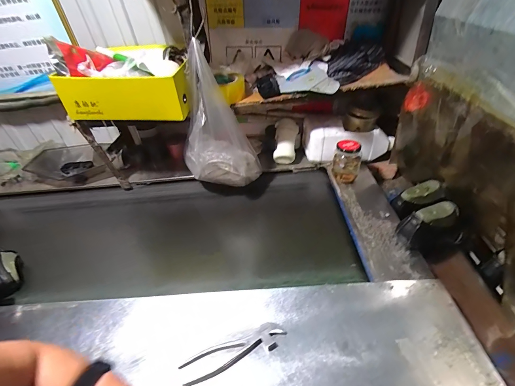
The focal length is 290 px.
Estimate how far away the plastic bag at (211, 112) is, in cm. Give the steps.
Edges: (189, 43), (257, 178)
Actual size ≈ 41.5 cm
Apparent size = √((257 − 189)² + (178 − 43)²) = 151 px
Distance from the camera = focal length × actual size / apparent size = 290 × 41.5 / 151 = 79.7 cm
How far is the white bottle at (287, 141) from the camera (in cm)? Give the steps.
Edges: (287, 118), (283, 164)
Actual size ≈ 16.4 cm
Apparent size = √((287 − 283)² + (164 − 118)²) = 46 px
Distance from the camera = focal length × actual size / apparent size = 290 × 16.4 / 46 = 103.4 cm
